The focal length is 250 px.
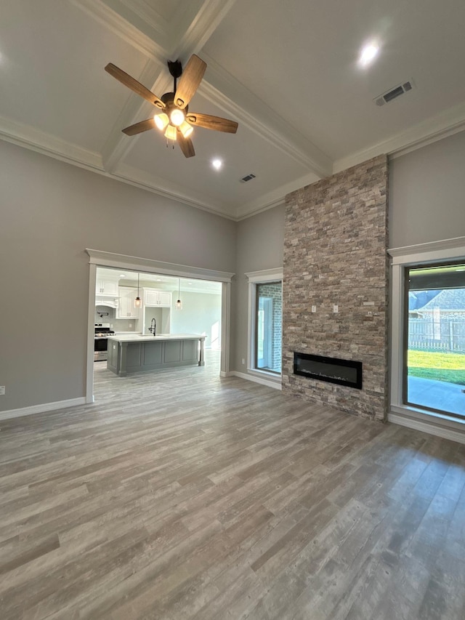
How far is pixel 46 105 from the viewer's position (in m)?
3.21

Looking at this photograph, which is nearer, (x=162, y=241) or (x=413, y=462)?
(x=413, y=462)

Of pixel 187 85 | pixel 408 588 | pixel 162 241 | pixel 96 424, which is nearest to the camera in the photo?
pixel 408 588

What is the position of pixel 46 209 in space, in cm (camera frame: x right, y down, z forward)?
(-286, -154, 385)

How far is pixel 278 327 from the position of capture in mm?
5637

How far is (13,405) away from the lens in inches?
140

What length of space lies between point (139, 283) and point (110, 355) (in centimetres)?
415

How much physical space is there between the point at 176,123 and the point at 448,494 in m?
4.17

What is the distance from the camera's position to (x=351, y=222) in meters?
4.09

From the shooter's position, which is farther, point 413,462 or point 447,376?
point 447,376

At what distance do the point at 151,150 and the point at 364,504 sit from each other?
16.9 ft

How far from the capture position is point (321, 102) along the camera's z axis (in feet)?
10.3

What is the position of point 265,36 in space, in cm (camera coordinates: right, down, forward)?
(32, -262, 240)

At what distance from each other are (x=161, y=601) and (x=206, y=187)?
18.5ft

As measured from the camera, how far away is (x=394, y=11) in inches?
86.0

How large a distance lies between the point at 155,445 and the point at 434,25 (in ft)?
16.4

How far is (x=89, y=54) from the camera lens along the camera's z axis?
2.59m

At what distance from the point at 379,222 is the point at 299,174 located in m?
1.79

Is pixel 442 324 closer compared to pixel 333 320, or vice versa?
pixel 442 324

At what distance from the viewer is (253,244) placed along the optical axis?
599 cm

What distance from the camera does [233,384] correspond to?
557 centimetres

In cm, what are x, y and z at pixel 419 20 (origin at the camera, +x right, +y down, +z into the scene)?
(168, -259, 225)

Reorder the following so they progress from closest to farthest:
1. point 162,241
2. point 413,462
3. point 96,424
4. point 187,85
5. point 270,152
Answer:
point 187,85 < point 413,462 < point 96,424 < point 270,152 < point 162,241
